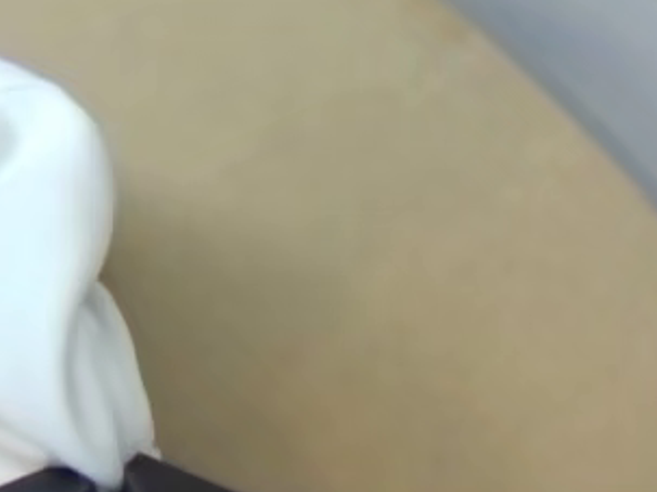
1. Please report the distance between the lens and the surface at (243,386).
Approx. 30.5 centimeters
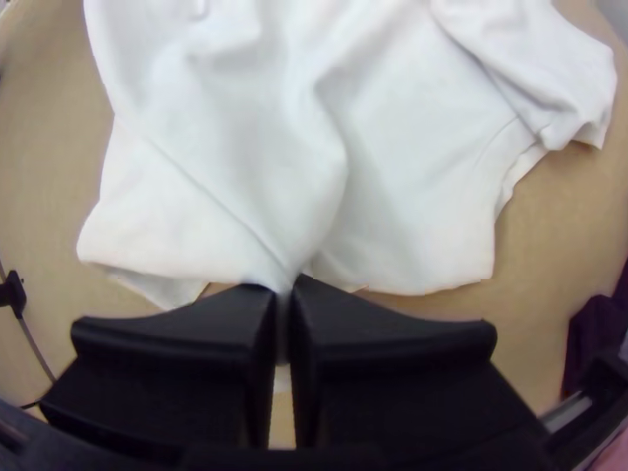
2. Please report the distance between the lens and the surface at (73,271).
Approx. 20.5 centimeters
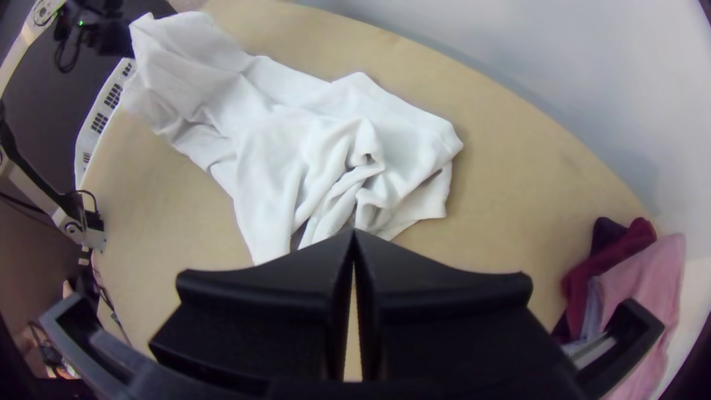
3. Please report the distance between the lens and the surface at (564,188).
Approx. 22.6 centimeters
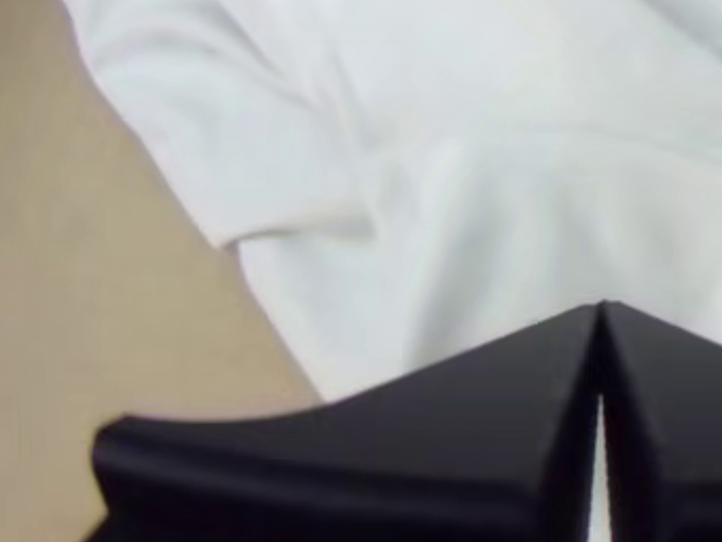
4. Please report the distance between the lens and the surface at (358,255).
Approx. 21.8 centimeters
